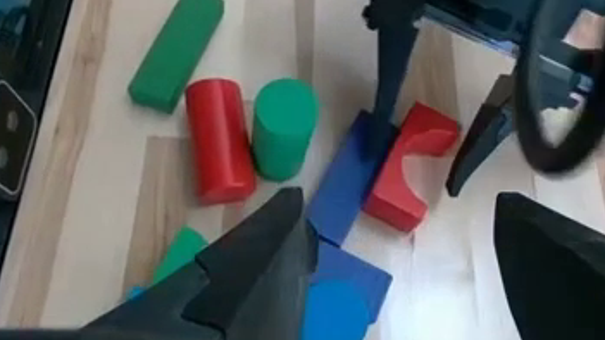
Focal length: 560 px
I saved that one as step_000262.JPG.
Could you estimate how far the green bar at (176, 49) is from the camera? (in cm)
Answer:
That's 31.1 centimeters.
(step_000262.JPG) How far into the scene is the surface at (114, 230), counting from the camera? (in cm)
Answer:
The depth is 28.9 centimeters.
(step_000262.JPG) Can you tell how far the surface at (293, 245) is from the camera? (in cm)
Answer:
9.0 centimeters.
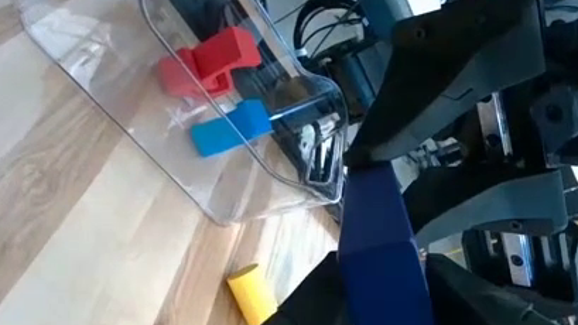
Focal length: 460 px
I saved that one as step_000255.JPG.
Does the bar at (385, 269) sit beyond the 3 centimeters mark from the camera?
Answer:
Yes.
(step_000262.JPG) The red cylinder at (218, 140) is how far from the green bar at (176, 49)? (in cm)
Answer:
Somewhere around 6.6 centimeters.
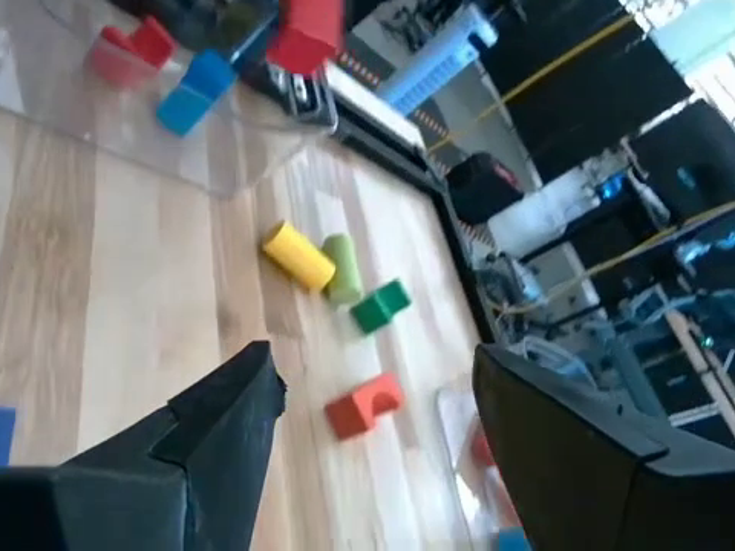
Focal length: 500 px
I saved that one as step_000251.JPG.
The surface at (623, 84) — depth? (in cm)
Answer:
Maybe 367.1 centimeters.
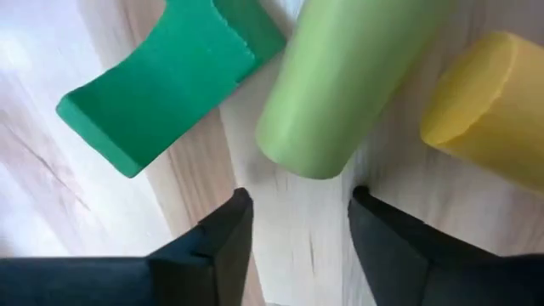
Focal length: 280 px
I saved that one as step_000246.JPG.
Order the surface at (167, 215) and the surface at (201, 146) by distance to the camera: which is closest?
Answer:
The surface at (201, 146).
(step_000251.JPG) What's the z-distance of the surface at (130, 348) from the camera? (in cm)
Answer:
The depth is 28.0 centimeters.
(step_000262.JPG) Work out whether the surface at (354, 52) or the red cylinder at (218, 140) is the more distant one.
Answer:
The surface at (354, 52), by depth.
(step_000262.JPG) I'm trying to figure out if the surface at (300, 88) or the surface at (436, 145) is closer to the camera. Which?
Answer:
Looks like the surface at (300, 88).
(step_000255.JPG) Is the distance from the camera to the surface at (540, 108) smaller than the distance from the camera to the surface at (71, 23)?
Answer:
Yes.
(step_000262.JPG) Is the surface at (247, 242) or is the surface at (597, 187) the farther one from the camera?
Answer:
That would be the surface at (597, 187).
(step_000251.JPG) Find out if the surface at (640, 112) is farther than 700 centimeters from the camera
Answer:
No.
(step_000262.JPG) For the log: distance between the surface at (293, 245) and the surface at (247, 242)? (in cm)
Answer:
0.9 centimeters or so.
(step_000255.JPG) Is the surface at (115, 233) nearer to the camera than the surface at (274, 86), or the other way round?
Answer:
It looks like the surface at (115, 233) is nearer.
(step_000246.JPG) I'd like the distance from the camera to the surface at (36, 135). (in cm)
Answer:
Roughly 11.5 centimeters.
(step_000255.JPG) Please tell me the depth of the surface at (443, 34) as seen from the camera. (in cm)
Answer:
About 16.6 centimeters from the camera.
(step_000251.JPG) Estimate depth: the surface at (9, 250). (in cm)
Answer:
It's roughly 25.3 centimeters from the lens.
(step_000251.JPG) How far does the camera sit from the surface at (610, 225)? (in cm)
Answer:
It's about 317.9 centimeters away.
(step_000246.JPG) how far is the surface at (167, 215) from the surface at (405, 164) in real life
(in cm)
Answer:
approx 10.4 centimeters
